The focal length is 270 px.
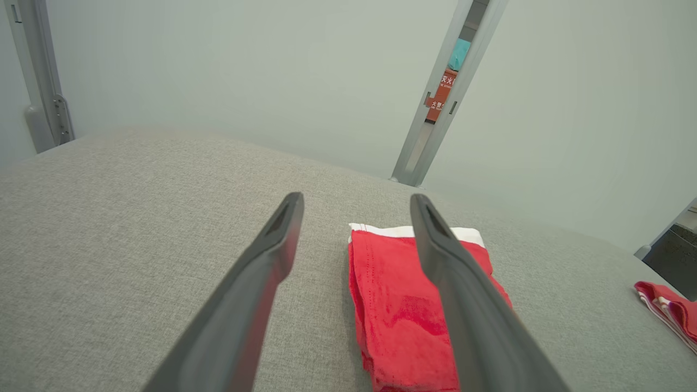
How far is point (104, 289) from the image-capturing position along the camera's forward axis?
19.3 centimetres

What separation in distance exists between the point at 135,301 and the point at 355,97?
625 millimetres

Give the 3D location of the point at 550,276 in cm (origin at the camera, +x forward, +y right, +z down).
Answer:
(34.9, 27.4, 12.2)

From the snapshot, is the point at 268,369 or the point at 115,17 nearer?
the point at 268,369

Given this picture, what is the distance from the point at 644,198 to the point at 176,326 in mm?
1261

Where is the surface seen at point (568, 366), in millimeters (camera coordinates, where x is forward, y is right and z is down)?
(240, 211, 172)

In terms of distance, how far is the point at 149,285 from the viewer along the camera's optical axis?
20.6 cm

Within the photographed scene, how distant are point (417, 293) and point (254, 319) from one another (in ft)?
0.57

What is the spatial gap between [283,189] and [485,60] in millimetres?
596

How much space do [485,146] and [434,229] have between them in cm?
76.6

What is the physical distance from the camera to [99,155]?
33.2 cm

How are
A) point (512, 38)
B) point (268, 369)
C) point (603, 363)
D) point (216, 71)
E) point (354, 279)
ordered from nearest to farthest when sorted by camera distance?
point (268, 369) → point (354, 279) → point (603, 363) → point (512, 38) → point (216, 71)

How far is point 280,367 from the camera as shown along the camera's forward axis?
18.4 cm

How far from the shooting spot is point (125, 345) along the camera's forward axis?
0.17 meters

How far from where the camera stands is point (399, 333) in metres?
0.19

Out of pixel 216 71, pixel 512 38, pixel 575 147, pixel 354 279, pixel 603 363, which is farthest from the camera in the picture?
pixel 575 147

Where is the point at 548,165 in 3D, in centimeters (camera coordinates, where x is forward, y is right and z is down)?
(76.9, 59.2, -6.3)

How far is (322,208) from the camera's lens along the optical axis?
1.122 feet

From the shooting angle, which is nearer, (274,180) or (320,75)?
(274,180)

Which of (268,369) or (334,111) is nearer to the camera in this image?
(268,369)

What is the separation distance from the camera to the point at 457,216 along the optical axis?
1.398 feet

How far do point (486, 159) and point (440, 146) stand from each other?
14.4 centimetres

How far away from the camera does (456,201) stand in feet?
1.60
